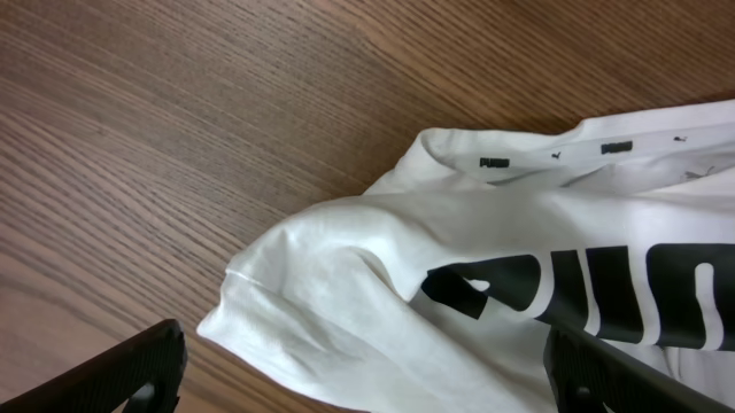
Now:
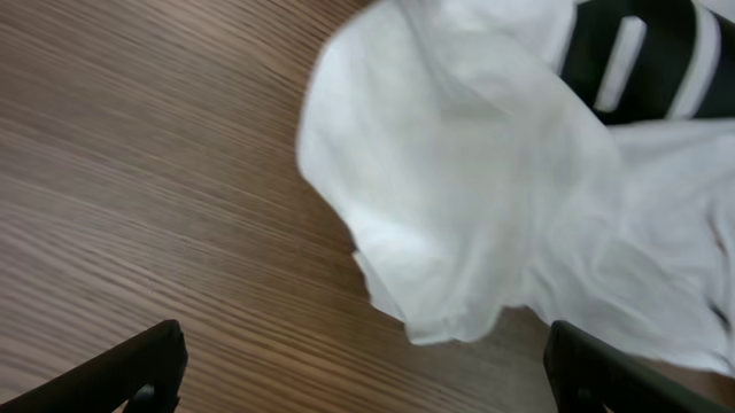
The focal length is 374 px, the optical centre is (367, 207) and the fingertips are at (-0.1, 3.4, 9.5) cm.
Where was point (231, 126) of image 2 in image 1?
[330, 102]
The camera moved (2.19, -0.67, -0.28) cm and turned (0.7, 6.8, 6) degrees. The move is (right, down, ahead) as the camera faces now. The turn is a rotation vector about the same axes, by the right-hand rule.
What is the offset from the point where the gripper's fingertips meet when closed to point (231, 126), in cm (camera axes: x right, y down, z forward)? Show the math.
Match in image 1: (330, 102)
Lens distortion: small
With the camera's turn undone = (330, 102) rotated by (-0.7, -6.8, -6) degrees = (274, 112)
Shift in x = 274 - 231 = 43 px
Pixels from centre = 274 - 367 = -93 px
Depth = (focal length * move right - pixels from centre * move ahead) / shift = (374 * 2.19 - (-93) * (-0.28)) / 43 = (819.06 - 26.04) / 43 = 793.02 / 43 = 18.4 cm
Right of the camera = (x - centre x) * depth / focal length = (231 - 367) * 18.4 / 374 = -6.7 cm
Down from the camera = (y - centre y) * depth / focal length = (126 - 207) * 18.4 / 374 = -4.0 cm
Offset = (right, down, depth) - fingertips = (-6.7, -4.0, 18.4) - (-0.1, 3.4, 9.5) = (-6.6, -7.4, 8.9) cm
Is that point where the fingertips would close? no
